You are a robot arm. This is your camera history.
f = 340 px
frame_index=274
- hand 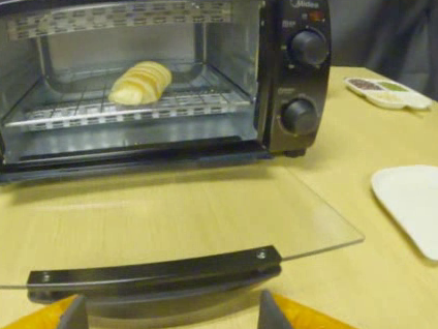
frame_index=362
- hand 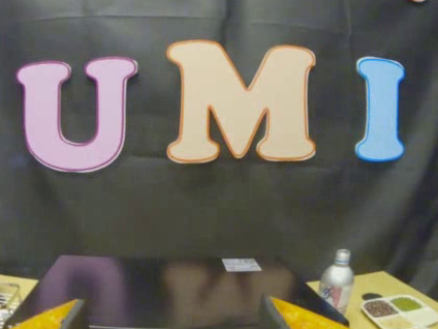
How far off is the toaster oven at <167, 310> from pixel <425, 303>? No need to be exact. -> About 633 millimeters
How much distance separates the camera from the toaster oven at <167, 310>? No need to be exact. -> About 310 millimeters
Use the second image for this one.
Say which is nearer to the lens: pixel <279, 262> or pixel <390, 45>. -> Pixel <279, 262>
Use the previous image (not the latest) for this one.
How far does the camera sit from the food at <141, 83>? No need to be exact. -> About 304 millimeters
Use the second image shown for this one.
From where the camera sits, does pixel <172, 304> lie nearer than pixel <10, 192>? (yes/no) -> Yes
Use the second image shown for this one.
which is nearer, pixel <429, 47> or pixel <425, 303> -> Pixel <425, 303>
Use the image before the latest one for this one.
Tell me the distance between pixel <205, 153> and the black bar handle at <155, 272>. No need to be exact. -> About 169 millimeters
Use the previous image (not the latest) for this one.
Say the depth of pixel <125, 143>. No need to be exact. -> About 324 millimeters
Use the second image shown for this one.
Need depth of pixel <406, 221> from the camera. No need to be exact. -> About 865 millimeters
